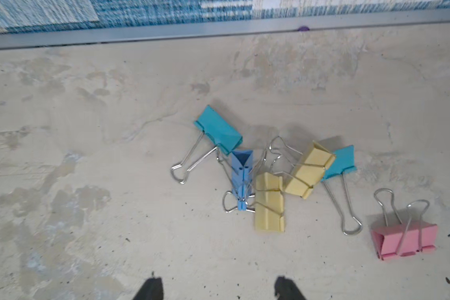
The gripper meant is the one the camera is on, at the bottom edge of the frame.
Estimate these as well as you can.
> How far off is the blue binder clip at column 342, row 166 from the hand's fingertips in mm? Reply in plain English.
Distance is 221 mm.
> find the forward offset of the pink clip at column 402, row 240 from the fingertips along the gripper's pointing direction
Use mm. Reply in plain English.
Roughly 118 mm.
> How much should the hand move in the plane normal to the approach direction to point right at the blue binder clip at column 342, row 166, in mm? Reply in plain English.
Move 125 mm right and 52 mm down.
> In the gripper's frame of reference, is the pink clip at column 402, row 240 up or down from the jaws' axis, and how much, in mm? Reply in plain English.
You'd move 91 mm down.
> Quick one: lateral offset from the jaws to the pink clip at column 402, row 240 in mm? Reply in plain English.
It comes to 165 mm right.
